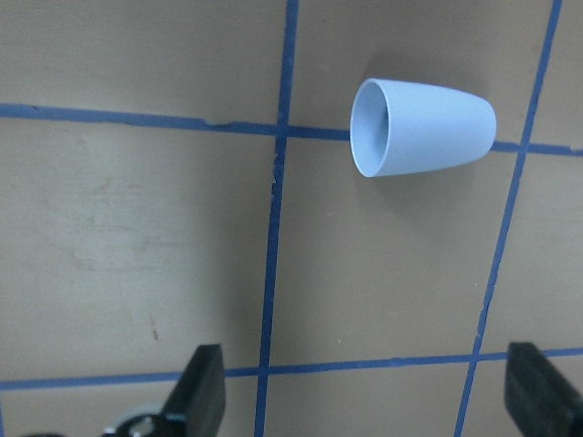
Question: Is the cup more than 3.2 cm in width?
Options: Yes | No
Answer: Yes

Question: I need the length of the cup.
Options: 11.9 cm | 20.7 cm
Answer: 11.9 cm

